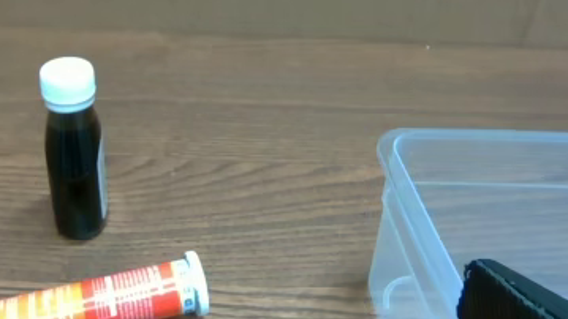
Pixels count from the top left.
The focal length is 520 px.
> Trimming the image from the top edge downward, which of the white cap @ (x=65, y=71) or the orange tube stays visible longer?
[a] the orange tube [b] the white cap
a
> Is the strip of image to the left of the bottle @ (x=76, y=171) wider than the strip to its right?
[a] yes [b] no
b
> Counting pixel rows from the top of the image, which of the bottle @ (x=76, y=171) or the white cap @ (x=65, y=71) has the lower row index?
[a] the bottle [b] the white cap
b
